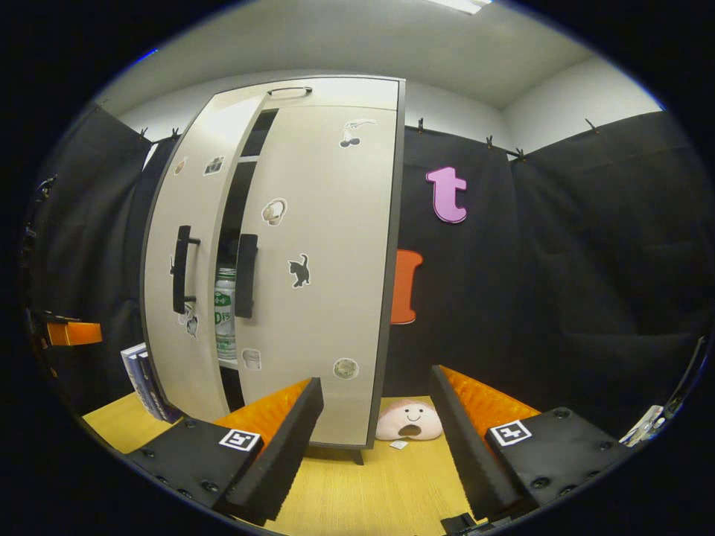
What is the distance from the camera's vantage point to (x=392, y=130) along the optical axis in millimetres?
429

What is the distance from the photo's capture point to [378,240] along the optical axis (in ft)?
1.339

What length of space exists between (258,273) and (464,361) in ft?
3.180

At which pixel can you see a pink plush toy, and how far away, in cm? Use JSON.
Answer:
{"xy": [408, 421], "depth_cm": 58.6}

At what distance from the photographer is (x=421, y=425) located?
0.583 meters

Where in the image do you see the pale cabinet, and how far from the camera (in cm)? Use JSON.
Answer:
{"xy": [331, 246], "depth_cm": 39.7}

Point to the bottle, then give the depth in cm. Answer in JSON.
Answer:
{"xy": [225, 313], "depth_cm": 41.0}

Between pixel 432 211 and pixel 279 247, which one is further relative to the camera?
pixel 432 211

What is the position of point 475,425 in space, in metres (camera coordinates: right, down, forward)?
(0.050, 0.077, 0.072)

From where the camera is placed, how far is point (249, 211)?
1.295ft

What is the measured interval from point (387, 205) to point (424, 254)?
584mm

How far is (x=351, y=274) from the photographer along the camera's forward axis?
1.307ft

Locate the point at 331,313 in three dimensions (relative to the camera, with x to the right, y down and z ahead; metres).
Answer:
(-0.045, 0.085, 0.390)

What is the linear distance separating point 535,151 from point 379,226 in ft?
4.046

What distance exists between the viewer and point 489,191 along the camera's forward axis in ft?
3.237

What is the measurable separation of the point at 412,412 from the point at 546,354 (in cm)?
68.4

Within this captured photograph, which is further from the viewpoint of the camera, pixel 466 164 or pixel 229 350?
pixel 466 164

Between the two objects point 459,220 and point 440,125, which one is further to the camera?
point 440,125

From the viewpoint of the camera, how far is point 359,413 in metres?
0.387

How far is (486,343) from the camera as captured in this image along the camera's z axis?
0.925 meters
